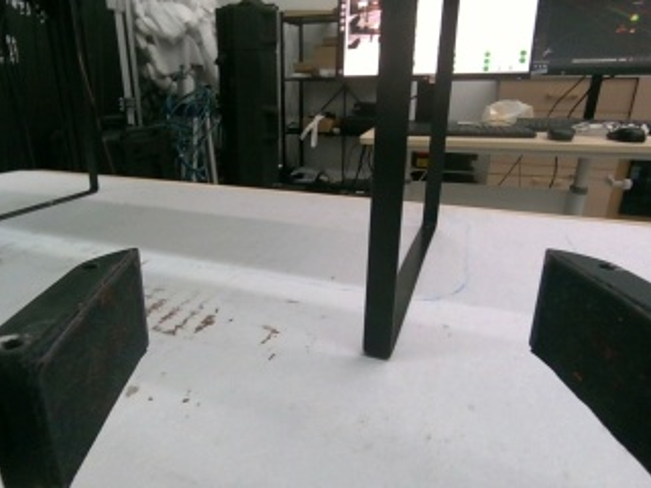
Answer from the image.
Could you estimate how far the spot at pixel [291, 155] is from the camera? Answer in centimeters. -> 341.4 cm
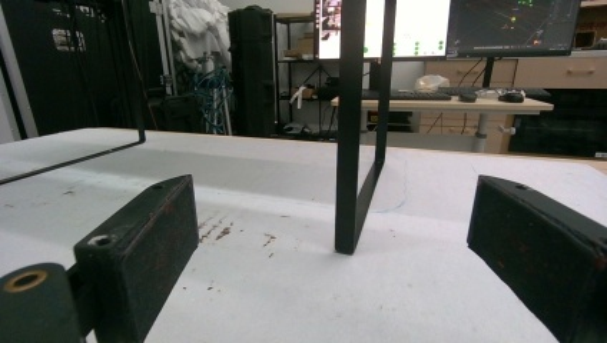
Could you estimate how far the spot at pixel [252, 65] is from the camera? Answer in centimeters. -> 235.1 cm
